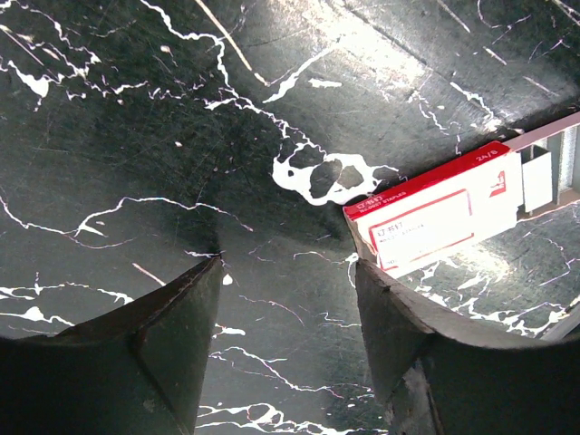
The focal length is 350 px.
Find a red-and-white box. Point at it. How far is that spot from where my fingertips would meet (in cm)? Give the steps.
Where the fingertips would meet: at (286, 266), depth ~ 14.9 cm
Red-and-white box: at (462, 203), depth ~ 14.2 cm
Ahead = object depth - fingertip depth = 14.2 - 14.9 = -0.7 cm
Right of the fingertips ~ 7.1 cm
Down from the fingertips ~ -2.6 cm
Straight-line distance = sqrt(ahead**2 + right**2 + down**2) = sqrt((-0.7)**2 + 7.1**2 + (-2.6)**2) = 7.6 cm
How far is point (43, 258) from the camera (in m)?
0.137
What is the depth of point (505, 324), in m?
0.209
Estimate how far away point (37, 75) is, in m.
0.105
